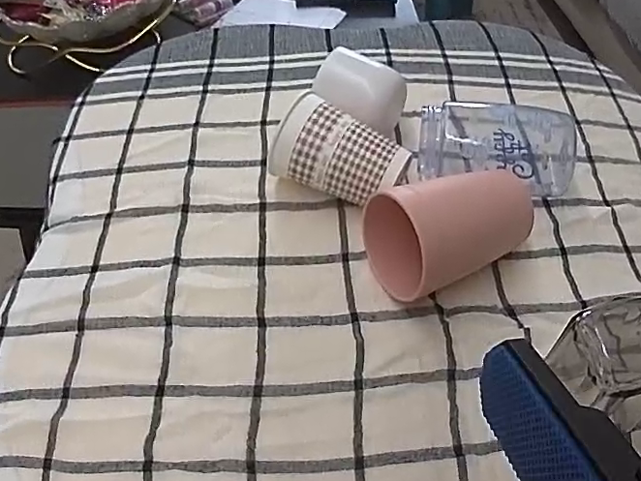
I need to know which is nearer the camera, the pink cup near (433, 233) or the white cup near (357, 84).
pink cup
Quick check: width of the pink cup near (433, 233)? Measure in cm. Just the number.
6.6
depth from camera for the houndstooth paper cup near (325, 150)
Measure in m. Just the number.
0.419
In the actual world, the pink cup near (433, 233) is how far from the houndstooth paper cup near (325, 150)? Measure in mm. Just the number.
110
